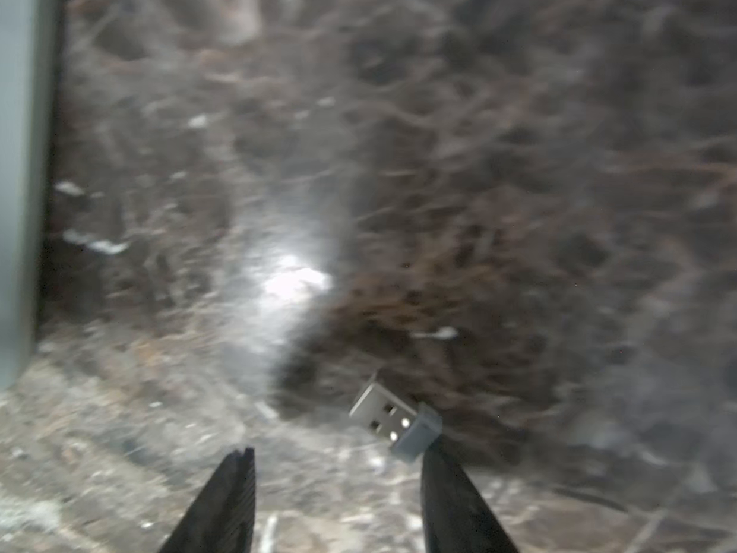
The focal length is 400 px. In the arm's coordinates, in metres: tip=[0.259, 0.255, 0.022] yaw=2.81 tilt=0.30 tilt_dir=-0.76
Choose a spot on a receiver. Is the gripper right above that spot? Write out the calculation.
Receiver: at (396, 420)
Where the gripper would land: (345, 436)
Offset right in the picture ≈ 0.013 m
Offset up in the picture ≈ 0.010 m
Picture right, in the arm's axes = (cos(yaw), sin(yaw)) = (cos(2.81), sin(2.81)) = (-0.946, 0.326)
Picture up, in the arm's axes = (-sin(yaw), cos(yaw)) = (-0.326, -0.946)
Move = offset right * picture right + offset up * picture up = 0.013 * (-0.946, 0.326) + 0.010 * (-0.326, -0.946) = (-0.016, -0.005) m
Goal = tip + move = (0.259, 0.255) + (-0.016, -0.005) = (0.243, 0.250) m
Distance to move = sqrt((-0.016)^2 + (-0.005)^2) = 0.017 m
Lined up (within 0.02 m)? 0.017 < 0.02, so yes
